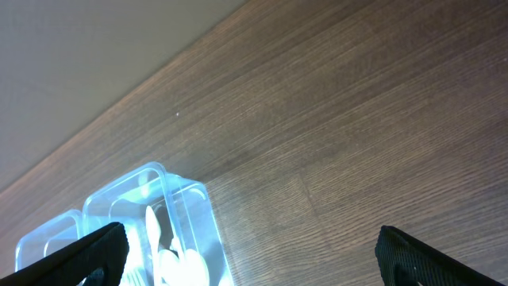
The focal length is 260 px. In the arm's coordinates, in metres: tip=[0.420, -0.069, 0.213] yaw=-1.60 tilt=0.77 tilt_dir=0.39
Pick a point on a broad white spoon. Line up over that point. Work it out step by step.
Broad white spoon: at (151, 218)
Going straight down, the gripper lands at: (323, 220)
Gap right in the picture ≈ -0.250 m
Gap up in the picture ≈ -0.003 m
Picture right, in the arm's axes = (cos(yaw), sin(yaw)) = (cos(-1.60), sin(-1.60)) = (-0.029, -1.000)
Picture up, in the arm's axes = (-sin(yaw), cos(yaw)) = (1.000, -0.029)
Move = gap right × picture right + gap up × picture up = -0.250 × (-0.029, -1.000) + (-0.003) × (1.000, -0.029) = (0.004, 0.250) m
New position = tip + move = (0.420, -0.069) + (0.004, 0.250) = (0.424, 0.181) m
Distance to move = √(0.004² + 0.250²) = 0.250 m
Lined up before the move (within 0.02 m)? 0.250 ≥ 0.02, so no
